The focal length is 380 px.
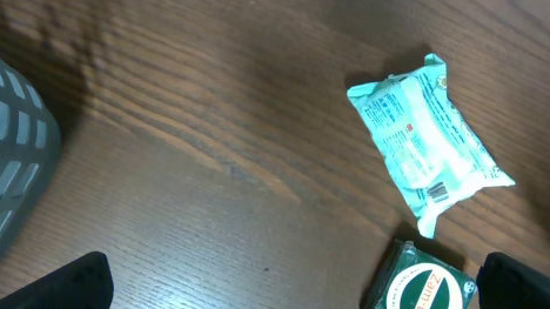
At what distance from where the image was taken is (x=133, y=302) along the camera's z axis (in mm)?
282

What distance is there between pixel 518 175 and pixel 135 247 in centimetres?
30.9

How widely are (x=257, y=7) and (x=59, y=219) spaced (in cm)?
22.1

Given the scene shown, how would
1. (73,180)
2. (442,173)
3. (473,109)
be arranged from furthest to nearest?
1. (473,109)
2. (73,180)
3. (442,173)

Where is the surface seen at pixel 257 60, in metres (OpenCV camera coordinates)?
(-0.013, -0.076, 0.305)

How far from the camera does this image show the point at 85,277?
87 millimetres

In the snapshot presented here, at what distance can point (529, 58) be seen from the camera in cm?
31.8

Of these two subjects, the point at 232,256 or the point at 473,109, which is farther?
the point at 473,109

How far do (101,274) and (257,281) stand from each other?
0.206m

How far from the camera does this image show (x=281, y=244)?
291 mm

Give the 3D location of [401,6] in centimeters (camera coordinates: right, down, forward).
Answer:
(10.8, -12.7, 31.6)

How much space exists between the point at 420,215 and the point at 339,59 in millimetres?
138

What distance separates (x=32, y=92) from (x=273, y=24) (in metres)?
0.178

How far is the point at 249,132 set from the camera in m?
0.299

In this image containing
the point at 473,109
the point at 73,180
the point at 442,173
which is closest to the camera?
the point at 442,173

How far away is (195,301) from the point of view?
0.284m

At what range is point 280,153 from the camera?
0.979 feet

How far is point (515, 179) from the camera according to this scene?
306 mm

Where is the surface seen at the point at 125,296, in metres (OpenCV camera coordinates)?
(-0.107, 0.102, 0.282)

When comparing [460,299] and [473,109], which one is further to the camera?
[473,109]

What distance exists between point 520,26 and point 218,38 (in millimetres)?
263

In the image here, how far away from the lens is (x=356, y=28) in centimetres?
31.2

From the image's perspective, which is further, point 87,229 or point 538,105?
point 538,105
